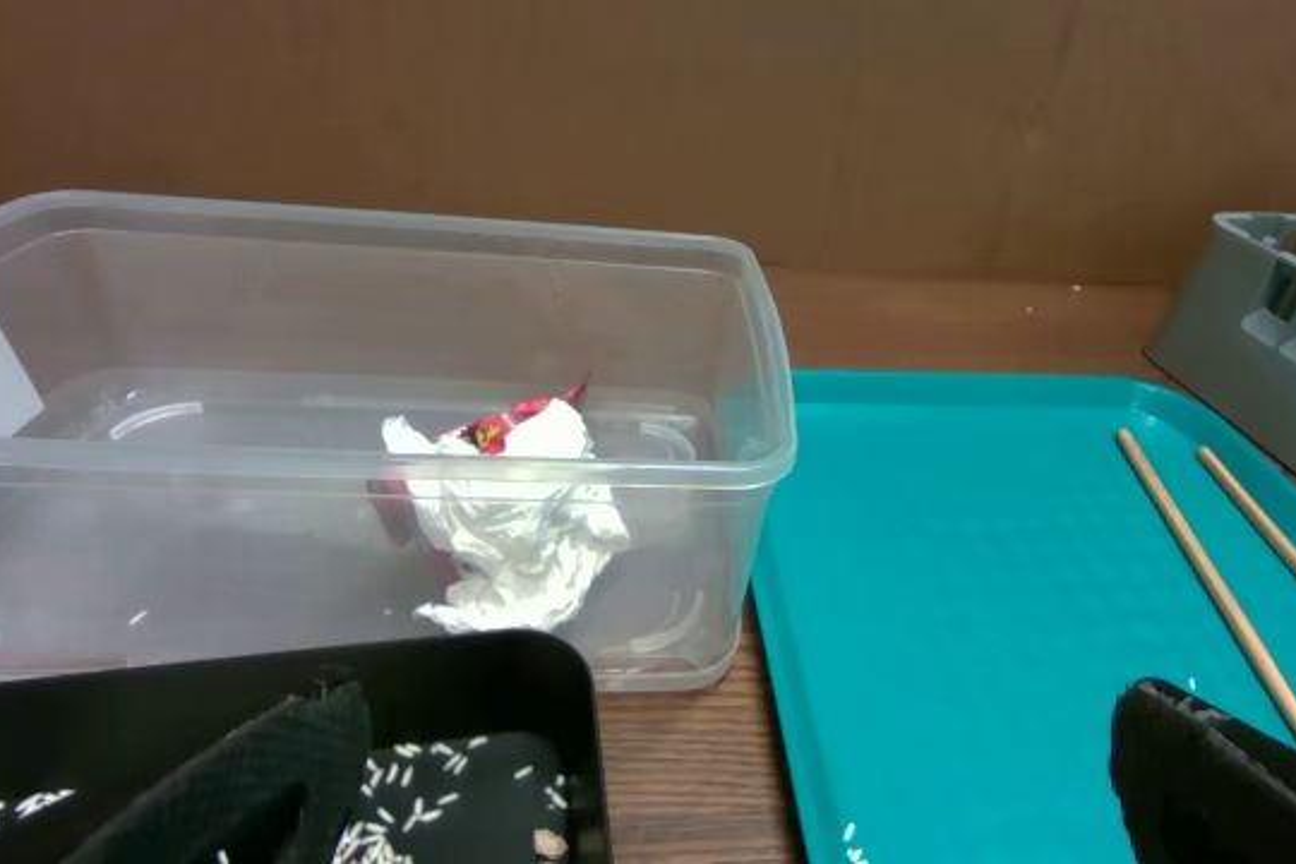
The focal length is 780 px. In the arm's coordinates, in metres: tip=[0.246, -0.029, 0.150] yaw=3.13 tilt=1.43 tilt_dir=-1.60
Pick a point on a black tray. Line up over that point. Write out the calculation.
Black tray: at (87, 733)
Going straight down, the gripper lands: below the image
Offset right in the image ≈ -0.175 m
Offset up in the image ≈ 0.076 m
Image right, in the arm's axes = (cos(yaw), sin(yaw)) = (cos(3.13), sin(3.13)) = (-1.000, 0.012)
Image up, in the arm's axes = (-sin(yaw), cos(yaw)) = (-0.012, -1.000)
Move = offset right * image right + offset up * image up = -0.175 * (-1.000, 0.012) + 0.076 * (-0.012, -1.000) = (0.174, -0.078) m
Goal = tip + move = (0.246, -0.029) + (0.174, -0.078) = (0.420, -0.107) m
Length of the move = sqrt(0.174^2 + (-0.078)^2) = 0.191 m
Lined up to begin with (within 0.02 m)? 0.191 >= 0.02, so no
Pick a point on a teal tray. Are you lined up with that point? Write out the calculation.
Teal tray: at (978, 591)
Going straight down, the gripper lands: below the image
Offset right in the image ≈ 0.123 m
Offset up in the image ≈ 0.184 m
Image right, in the arm's axes = (cos(yaw), sin(yaw)) = (cos(3.13), sin(3.13)) = (-1.000, 0.012)
Image up, in the arm's axes = (-sin(yaw), cos(yaw)) = (-0.012, -1.000)
Move = offset right * image right + offset up * image up = 0.123 * (-1.000, 0.012) + 0.184 * (-0.012, -1.000) = (-0.125, -0.183) m
Goal = tip + move = (0.246, -0.029) + (-0.125, -0.183) = (0.121, -0.212) m
Length of the move = sqrt((-0.125)^2 + (-0.183)^2) = 0.222 m
Lined up (within 0.02 m)? 0.222 >= 0.02, so no
